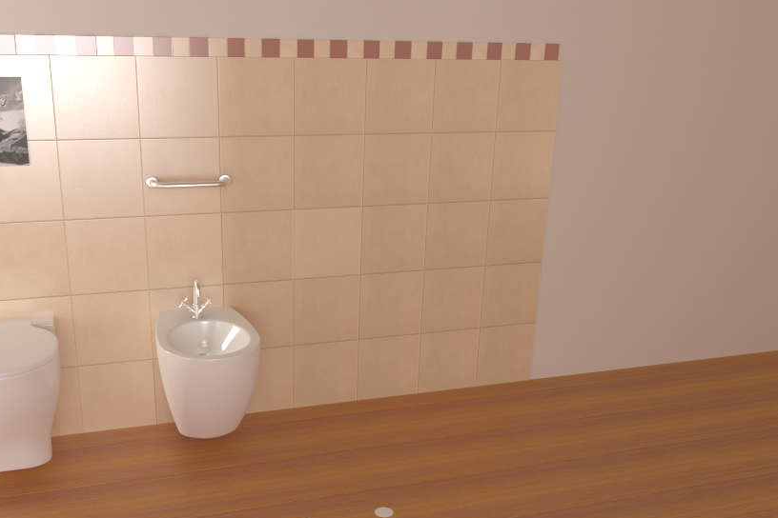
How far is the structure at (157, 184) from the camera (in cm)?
290.8
